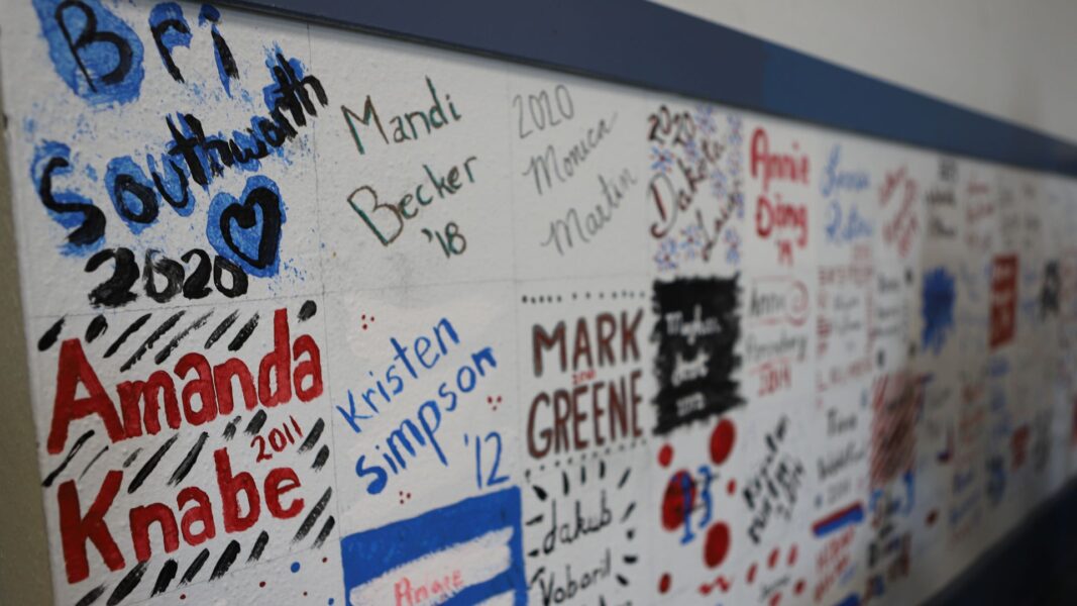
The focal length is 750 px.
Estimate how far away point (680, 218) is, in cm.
82.8
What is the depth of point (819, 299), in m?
1.02
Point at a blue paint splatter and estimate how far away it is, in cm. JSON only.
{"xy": [937, 308], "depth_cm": 130.5}
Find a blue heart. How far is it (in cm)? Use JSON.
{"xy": [249, 226], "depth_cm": 55.5}
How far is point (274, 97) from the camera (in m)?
0.56
